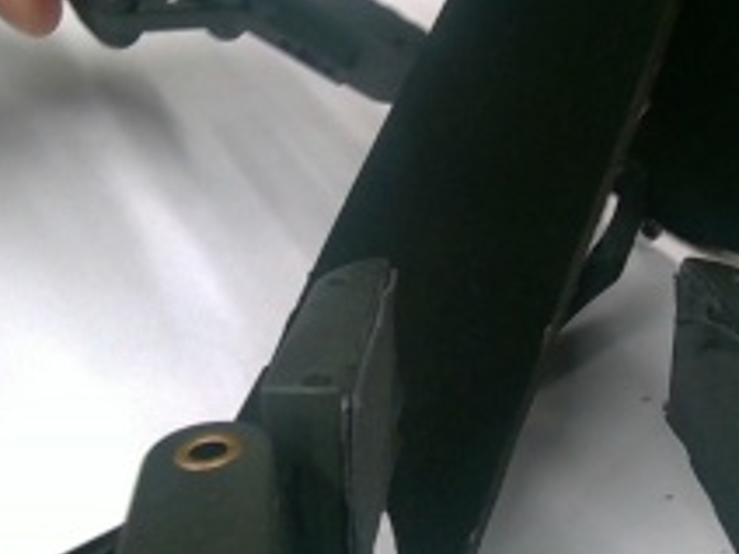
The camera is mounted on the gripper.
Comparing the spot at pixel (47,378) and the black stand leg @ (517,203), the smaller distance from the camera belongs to the black stand leg @ (517,203).
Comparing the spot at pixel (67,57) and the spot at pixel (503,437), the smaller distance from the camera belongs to the spot at pixel (503,437).
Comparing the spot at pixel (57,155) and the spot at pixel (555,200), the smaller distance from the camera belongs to the spot at pixel (555,200).
